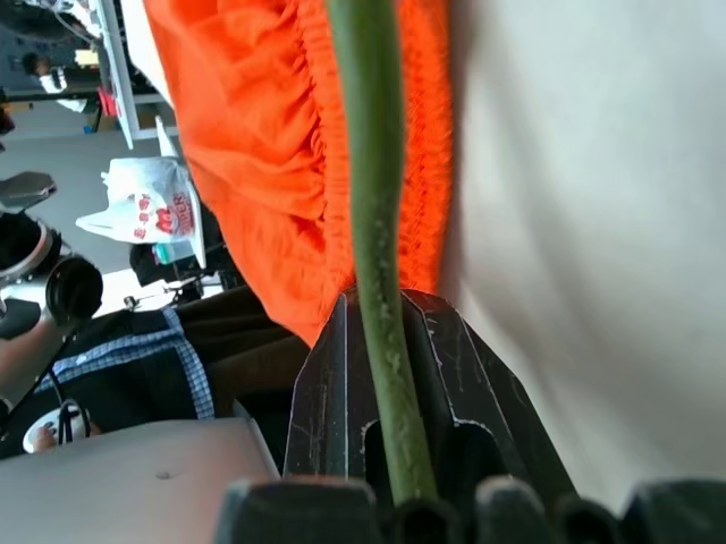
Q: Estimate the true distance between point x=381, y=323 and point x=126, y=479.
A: 27.7 centimeters
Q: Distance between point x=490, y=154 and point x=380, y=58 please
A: 6.0 centimeters
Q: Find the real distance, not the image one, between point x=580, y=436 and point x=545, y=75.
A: 8.8 centimeters
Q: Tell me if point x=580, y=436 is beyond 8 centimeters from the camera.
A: Yes
